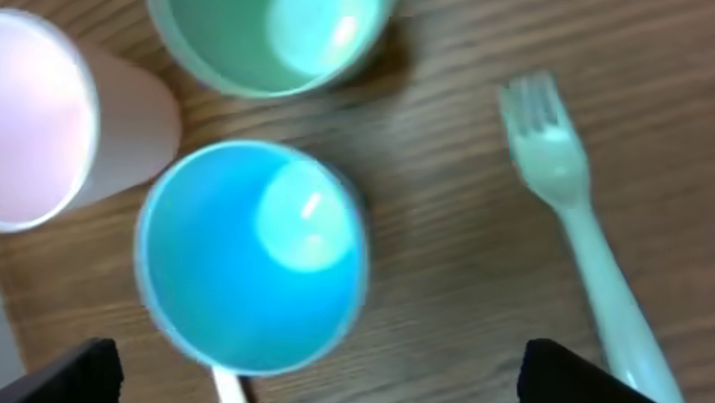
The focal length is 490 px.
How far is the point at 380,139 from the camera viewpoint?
22.4 cm

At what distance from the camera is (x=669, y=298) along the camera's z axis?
0.22 meters

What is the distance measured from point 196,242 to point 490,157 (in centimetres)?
13.0

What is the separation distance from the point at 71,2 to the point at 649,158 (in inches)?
11.05

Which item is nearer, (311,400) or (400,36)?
(400,36)

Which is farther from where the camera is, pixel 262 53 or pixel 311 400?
pixel 311 400

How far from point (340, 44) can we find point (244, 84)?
82mm

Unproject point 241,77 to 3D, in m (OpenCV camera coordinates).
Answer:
(-0.039, -0.041, 0.158)

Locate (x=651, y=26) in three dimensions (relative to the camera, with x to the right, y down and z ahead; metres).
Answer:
(0.117, -0.070, 0.203)

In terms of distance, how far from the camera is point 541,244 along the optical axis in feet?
0.72

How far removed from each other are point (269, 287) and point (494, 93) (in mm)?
130

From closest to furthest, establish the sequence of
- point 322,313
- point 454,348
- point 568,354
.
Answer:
point 568,354
point 322,313
point 454,348

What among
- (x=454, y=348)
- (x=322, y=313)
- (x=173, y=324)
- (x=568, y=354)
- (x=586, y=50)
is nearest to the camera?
(x=568, y=354)

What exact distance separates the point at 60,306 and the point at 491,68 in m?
0.26

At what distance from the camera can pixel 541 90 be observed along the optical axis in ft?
0.69

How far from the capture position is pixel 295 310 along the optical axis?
201mm

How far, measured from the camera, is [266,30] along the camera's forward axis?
219 mm

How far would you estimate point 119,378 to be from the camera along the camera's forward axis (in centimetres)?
9.3

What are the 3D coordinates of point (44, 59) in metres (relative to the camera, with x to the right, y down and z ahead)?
(-0.112, -0.051, 0.163)

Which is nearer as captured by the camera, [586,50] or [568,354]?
[568,354]

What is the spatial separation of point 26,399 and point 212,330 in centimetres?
10.8

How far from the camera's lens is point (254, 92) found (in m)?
0.14

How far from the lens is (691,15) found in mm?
201
